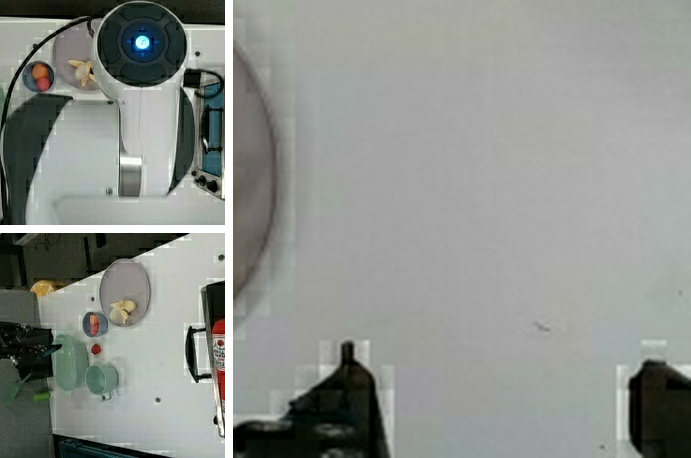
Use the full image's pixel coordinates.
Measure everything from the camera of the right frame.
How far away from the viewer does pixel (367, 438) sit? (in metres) about 0.130 metres
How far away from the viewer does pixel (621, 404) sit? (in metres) about 0.562 metres
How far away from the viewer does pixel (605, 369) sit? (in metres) about 0.562 metres
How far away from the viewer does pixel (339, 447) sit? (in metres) about 0.125 metres
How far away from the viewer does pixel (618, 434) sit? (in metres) about 0.562 metres
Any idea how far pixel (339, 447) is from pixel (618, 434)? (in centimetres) about 45.7 centimetres
